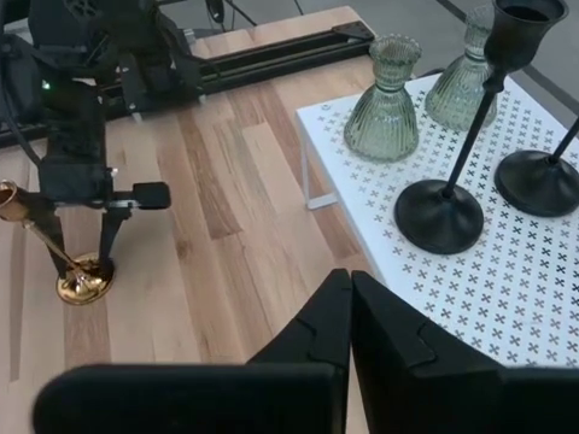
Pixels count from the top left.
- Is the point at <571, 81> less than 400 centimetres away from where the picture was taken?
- Yes
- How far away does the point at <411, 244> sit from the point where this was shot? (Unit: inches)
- 11.5 inches
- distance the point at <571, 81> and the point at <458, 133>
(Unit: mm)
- 2134 millimetres
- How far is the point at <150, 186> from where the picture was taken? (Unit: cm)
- 44.3 centimetres
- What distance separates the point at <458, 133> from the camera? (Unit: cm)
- 35.6 centimetres
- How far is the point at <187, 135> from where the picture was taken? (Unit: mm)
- 612 millimetres
